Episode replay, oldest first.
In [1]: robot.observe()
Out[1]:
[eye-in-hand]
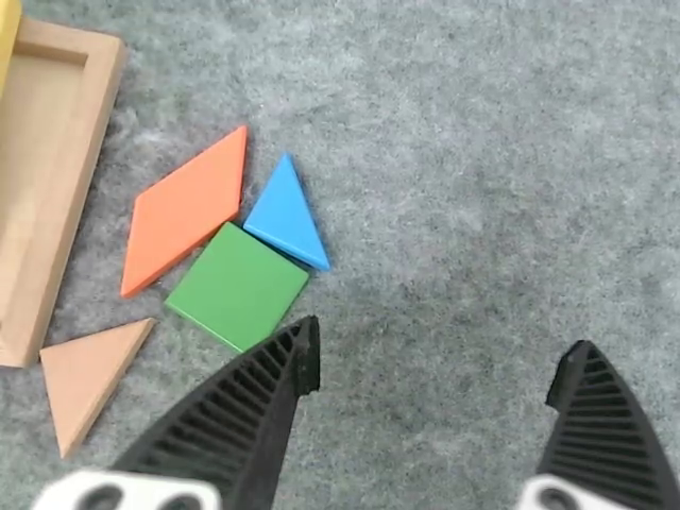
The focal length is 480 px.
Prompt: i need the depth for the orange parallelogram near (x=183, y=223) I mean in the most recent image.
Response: 16.9 centimetres

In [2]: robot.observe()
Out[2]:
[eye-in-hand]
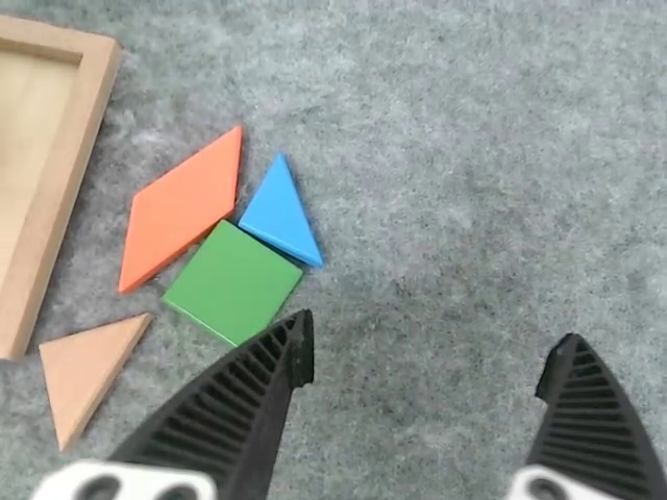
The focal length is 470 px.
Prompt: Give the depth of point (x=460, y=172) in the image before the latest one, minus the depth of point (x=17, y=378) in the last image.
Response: 3.9 centimetres

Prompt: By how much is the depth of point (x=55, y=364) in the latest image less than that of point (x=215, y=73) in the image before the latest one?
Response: 4.0 centimetres

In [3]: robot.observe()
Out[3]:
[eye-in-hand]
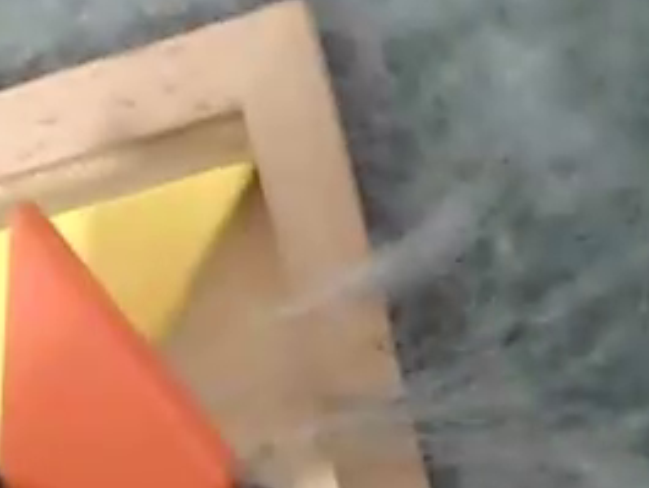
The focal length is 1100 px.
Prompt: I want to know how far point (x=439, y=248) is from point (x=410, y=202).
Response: 0.7 centimetres

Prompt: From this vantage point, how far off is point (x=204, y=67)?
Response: 12.7 centimetres

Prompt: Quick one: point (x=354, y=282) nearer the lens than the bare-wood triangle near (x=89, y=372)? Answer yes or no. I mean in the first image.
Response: no

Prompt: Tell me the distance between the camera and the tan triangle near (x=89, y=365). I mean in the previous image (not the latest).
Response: 15.4 centimetres

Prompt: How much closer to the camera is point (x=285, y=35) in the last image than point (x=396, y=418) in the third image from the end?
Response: 4.5 centimetres

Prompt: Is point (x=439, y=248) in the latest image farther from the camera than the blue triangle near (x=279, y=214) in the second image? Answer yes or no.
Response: no

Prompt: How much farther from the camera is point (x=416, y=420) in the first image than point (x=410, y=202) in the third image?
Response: 3.7 centimetres

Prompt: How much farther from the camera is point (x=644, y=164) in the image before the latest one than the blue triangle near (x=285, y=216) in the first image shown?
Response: 3.8 centimetres

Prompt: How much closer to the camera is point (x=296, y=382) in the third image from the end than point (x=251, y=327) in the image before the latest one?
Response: 5.1 centimetres

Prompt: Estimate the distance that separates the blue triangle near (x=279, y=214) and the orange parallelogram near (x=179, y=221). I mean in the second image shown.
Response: 3.6 centimetres

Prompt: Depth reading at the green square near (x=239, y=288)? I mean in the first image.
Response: 16.6 centimetres

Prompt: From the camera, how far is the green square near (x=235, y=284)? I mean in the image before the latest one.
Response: 16.7 centimetres

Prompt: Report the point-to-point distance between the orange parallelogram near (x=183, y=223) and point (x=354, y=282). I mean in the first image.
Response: 6.5 centimetres

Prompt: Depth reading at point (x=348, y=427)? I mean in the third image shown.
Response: 13.3 centimetres

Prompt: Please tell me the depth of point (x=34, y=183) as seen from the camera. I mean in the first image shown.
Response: 17.1 centimetres

